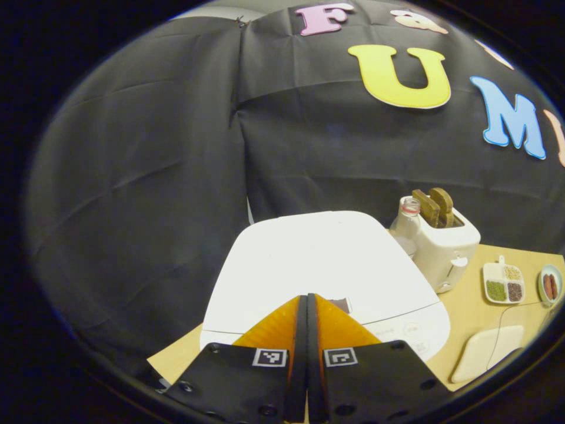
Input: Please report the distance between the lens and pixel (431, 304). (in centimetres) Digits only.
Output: 11.9
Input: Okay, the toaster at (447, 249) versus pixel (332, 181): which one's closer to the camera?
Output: toaster at (447, 249)
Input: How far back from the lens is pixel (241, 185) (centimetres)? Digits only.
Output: 80.9
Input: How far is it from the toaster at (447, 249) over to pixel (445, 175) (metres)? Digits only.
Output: 0.373
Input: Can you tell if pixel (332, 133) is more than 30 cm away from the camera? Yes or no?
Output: Yes
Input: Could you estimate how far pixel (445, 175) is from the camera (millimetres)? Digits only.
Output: 429
